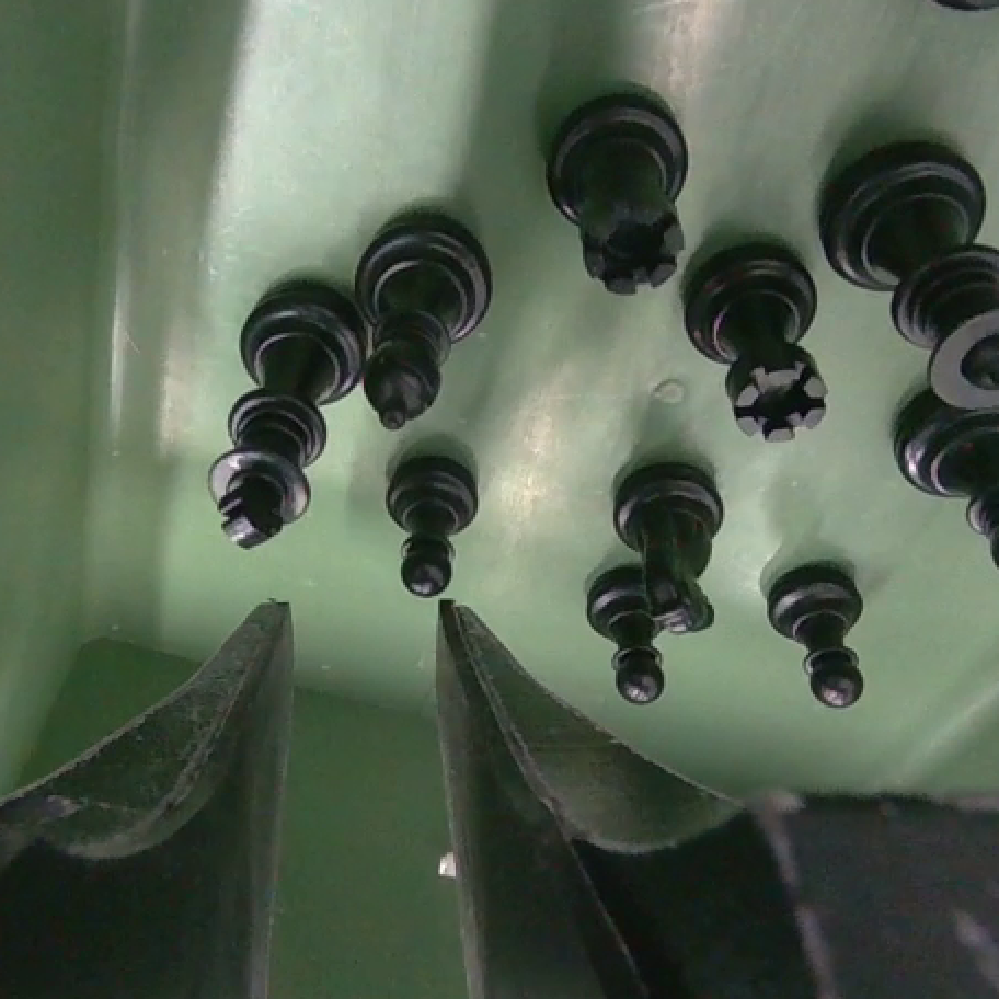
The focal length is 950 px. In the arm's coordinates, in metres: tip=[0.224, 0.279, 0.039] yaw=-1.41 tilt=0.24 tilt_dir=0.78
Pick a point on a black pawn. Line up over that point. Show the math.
Black pawn: pixel (434, 480)
Spot straight below the gripper: (383, 513)
Offset right in the image ≈ 0.009 m
Offset up in the image ≈ 0.013 m
Image right, in the arm's axes = (cos(yaw), sin(yaw)) = (cos(-1.41), sin(-1.41)) = (0.160, -0.987)
Image up, in the arm's axes = (-sin(yaw), cos(yaw)) = (0.987, 0.160)
Move = offset right · image right + offset up · image up = 0.009 · (0.160, -0.987) + 0.013 · (0.987, 0.160) = (0.014, -0.007) m
Target = tip + move = (0.224, 0.279) + (0.014, -0.007) = (0.238, 0.272) m
Length of the move = √(0.014² + (-0.007)²) = 0.016 m
Lined up to begin with (within 0.02 m)? 0.016 < 0.02, so yes
